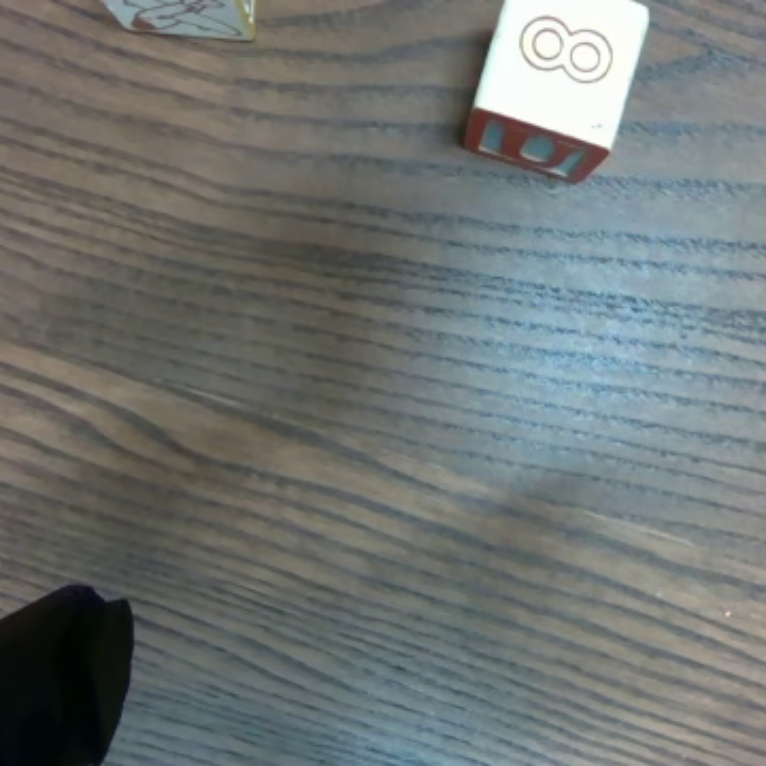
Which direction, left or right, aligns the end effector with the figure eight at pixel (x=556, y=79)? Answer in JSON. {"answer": "right"}
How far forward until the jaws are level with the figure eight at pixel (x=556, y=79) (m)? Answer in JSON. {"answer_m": 0.081}
